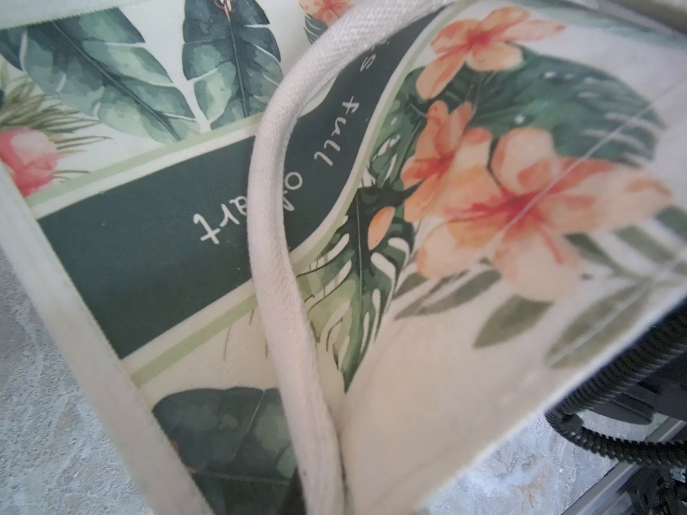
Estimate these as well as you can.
Report the depth value at point [574, 449]. (in millimetres) No need to be exact. Answer in JSON.
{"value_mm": 328}
Report the depth value at point [64, 365]. (in millimetres) No need to be exact. Answer in JSON.
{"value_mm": 187}
Report the depth value at point [125, 240]. (in millimetres) No need to be exact. Answer in JSON.
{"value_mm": 136}
Report the depth value at point [20, 493]. (in millimetres) No need to be exact. Answer in JSON.
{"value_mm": 168}
Report the depth value at point [105, 492]. (in millimetres) No need to be exact. Answer in JSON.
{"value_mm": 182}
